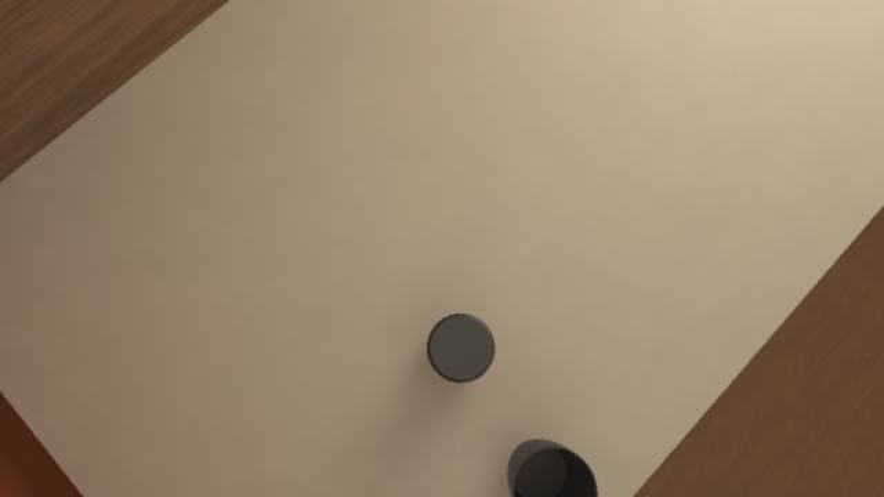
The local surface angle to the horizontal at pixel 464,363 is 0 degrees.
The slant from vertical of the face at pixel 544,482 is 90 degrees.
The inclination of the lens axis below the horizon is 78 degrees.
